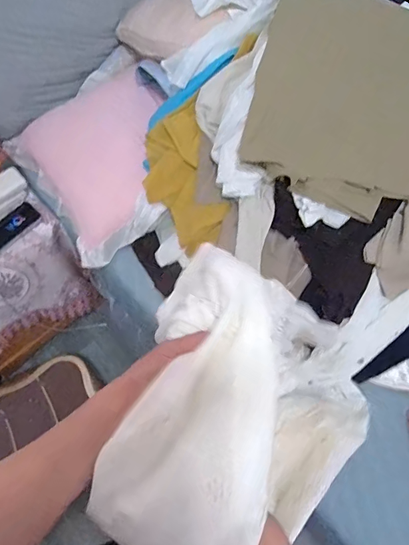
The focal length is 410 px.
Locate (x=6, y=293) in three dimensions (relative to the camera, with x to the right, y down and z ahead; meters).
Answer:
(-0.498, 0.054, 1.050)

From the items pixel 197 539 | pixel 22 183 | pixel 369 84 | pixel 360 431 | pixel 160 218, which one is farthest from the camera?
pixel 22 183

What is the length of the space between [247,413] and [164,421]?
7.8 centimetres

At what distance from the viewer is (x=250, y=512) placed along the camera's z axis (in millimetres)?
341

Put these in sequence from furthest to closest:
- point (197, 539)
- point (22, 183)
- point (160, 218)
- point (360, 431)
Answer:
point (22, 183)
point (160, 218)
point (360, 431)
point (197, 539)

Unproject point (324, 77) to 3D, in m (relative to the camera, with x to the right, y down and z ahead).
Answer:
(0.223, -0.360, 0.774)

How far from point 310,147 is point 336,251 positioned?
0.669 ft

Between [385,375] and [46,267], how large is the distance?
849mm

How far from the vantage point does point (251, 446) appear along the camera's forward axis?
13.83 inches

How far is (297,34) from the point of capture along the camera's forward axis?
2.551 ft

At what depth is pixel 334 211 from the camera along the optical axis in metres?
0.777

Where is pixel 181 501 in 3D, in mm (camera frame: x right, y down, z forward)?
(-21, 206, 359)

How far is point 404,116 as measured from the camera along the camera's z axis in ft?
2.466

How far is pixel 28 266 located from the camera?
104.2cm

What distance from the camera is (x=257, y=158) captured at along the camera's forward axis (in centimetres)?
82.0

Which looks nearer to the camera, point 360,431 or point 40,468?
point 40,468

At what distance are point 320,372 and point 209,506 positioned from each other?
0.481m

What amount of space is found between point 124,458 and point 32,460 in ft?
0.264

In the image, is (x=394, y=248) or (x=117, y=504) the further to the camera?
(x=394, y=248)

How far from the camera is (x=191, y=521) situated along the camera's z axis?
354 millimetres

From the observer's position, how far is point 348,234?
0.783 m

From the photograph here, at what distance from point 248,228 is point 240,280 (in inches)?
17.93

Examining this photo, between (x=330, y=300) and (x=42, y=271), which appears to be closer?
(x=330, y=300)
